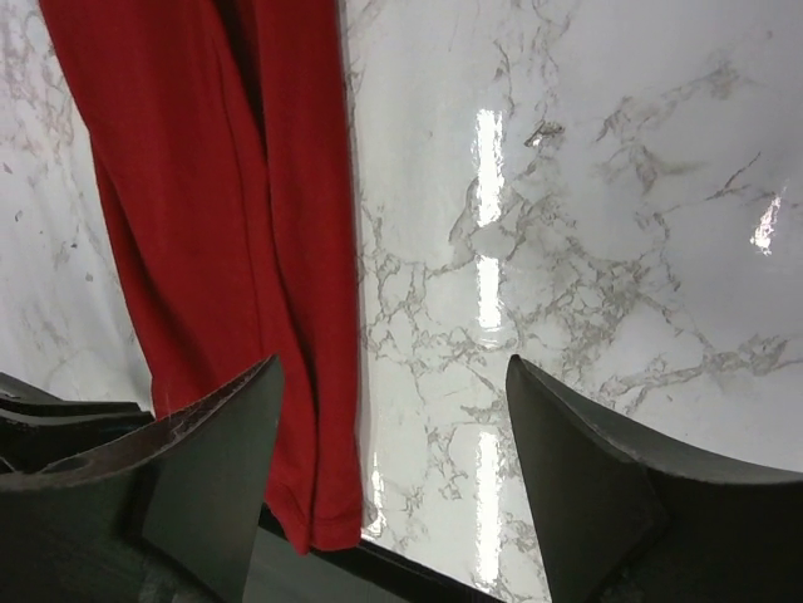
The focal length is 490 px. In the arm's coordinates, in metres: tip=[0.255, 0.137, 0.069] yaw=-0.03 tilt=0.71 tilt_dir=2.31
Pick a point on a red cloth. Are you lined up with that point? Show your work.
Red cloth: at (230, 220)
Going straight down, the gripper lands at: (473, 304)
Error right in the picture ≈ -0.126 m
Error up in the picture ≈ 0.024 m
Picture right, in the arm's axes = (cos(yaw), sin(yaw)) = (cos(-0.03), sin(-0.03)) = (1.000, -0.030)
Picture up, in the arm's axes = (-sin(yaw), cos(yaw)) = (0.030, 1.000)
Move = error right × picture right + error up × picture up = -0.126 × (1.000, -0.030) + 0.024 × (0.030, 1.000) = (-0.125, 0.028) m
New position = tip + move = (0.255, 0.137) + (-0.125, 0.028) = (0.130, 0.165) m
Distance to move = √((-0.125)² + 0.028²) = 0.128 m
Lined up (within 0.02 m)? 0.128 ≥ 0.02, so no
